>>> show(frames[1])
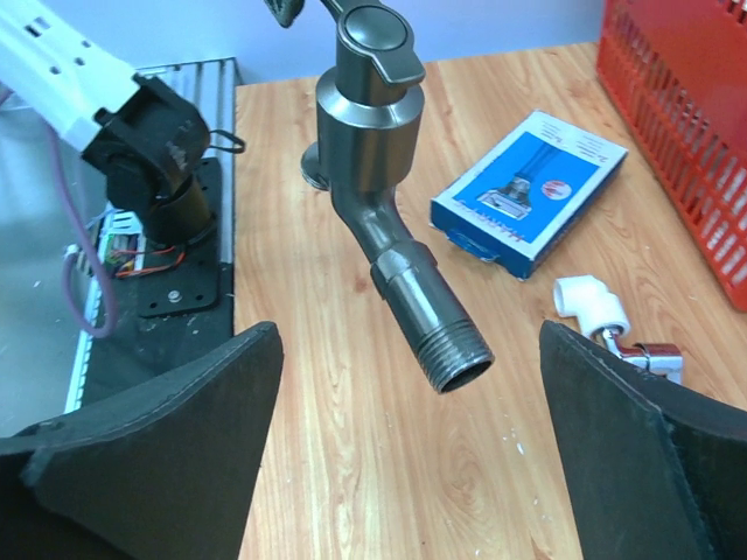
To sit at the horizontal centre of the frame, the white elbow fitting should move left.
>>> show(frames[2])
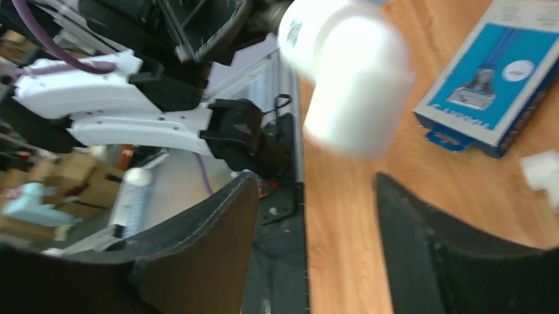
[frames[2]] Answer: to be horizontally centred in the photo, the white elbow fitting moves left.
